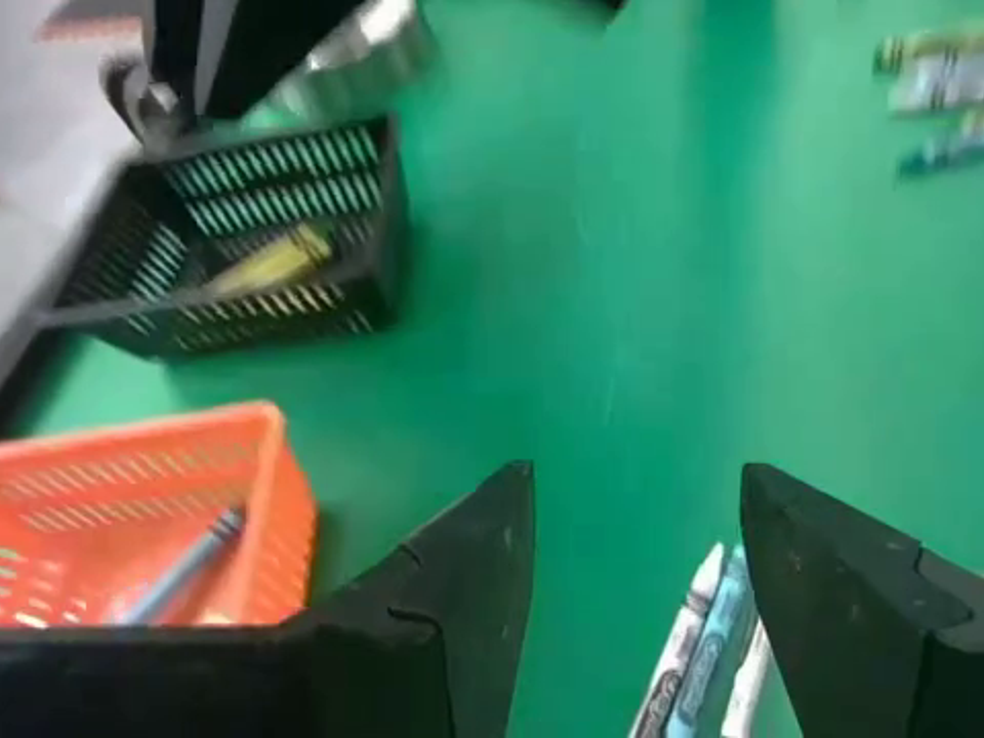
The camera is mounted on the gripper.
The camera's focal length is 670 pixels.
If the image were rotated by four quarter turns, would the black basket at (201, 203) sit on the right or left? left
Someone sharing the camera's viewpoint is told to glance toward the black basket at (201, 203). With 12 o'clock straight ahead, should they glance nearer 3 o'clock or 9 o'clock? 9 o'clock
